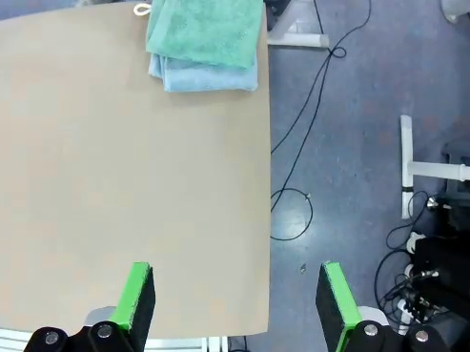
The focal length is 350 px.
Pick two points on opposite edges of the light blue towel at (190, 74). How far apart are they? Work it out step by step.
Physical span ≈ 17.7 cm
Opposite edges: (149, 73), (256, 76)
Span in pixels = √((256 - 149)² + (76 - 73)²) = 107 px
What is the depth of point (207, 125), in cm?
56.0
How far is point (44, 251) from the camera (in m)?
0.55
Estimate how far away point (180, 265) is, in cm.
57.3
